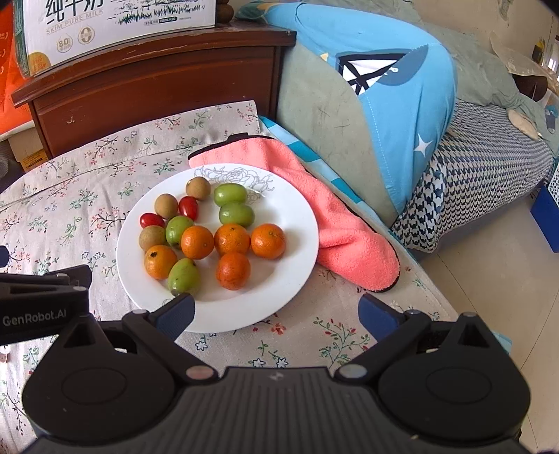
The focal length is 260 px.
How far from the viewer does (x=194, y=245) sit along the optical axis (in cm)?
21.4

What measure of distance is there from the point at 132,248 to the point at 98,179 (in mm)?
179

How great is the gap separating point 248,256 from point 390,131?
0.690 ft

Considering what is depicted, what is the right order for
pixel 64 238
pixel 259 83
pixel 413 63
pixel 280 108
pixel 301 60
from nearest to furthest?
pixel 413 63 < pixel 64 238 < pixel 301 60 < pixel 259 83 < pixel 280 108

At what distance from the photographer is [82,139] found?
1.112 feet

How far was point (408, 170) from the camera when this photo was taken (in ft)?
0.889

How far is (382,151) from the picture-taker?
0.918ft

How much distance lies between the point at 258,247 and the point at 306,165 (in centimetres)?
20.6

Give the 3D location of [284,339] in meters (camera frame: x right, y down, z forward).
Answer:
(0.007, 0.088, 0.208)

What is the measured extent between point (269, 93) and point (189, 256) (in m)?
0.380

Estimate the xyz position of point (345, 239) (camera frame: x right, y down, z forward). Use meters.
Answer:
(0.065, 0.005, 0.240)

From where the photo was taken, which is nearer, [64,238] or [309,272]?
[309,272]

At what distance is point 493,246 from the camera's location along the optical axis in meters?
0.762

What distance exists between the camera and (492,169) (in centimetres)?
45.4

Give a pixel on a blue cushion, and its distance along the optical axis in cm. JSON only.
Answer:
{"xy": [384, 87], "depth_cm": 24.3}

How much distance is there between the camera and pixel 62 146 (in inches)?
12.74

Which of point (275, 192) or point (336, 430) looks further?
point (275, 192)

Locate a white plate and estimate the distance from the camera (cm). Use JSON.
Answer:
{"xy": [298, 224], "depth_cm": 26.3}

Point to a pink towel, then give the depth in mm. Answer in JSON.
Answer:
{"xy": [313, 202], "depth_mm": 286}

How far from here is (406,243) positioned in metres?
0.437
